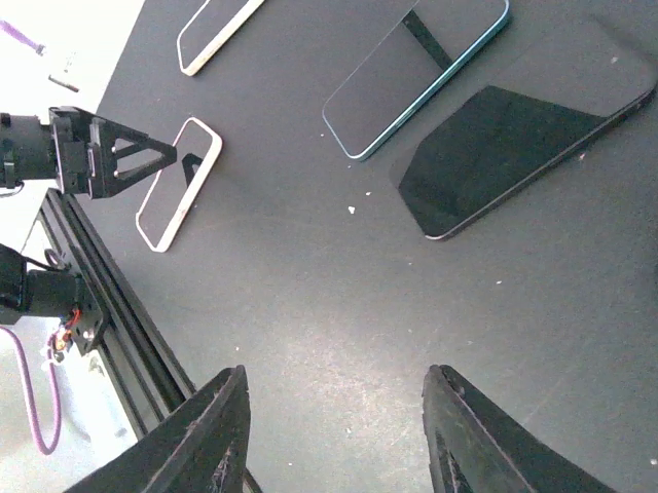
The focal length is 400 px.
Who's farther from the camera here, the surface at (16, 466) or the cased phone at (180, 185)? the surface at (16, 466)
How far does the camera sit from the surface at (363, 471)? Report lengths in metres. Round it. It's 0.26 m away.
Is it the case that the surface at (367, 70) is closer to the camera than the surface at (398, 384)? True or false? False
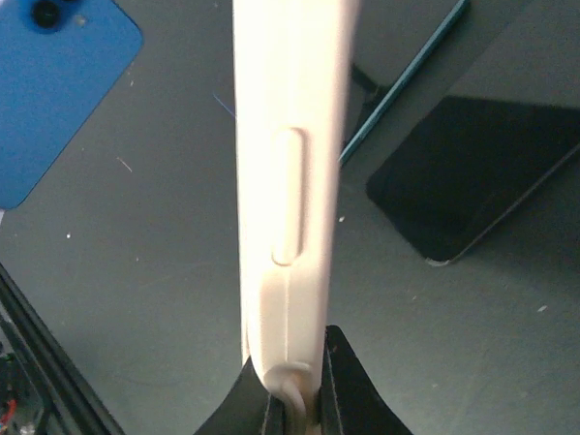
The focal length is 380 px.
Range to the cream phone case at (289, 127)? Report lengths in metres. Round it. About 0.05 m.
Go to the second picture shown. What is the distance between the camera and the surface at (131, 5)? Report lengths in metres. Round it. 0.48 m.
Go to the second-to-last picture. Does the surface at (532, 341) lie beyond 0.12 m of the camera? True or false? True
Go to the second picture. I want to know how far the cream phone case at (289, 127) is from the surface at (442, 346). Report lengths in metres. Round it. 0.18 m or so.
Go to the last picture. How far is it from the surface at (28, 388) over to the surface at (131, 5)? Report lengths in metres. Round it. The distance is about 0.48 m.
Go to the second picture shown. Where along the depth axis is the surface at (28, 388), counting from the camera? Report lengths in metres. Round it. Depth: 0.43 m.
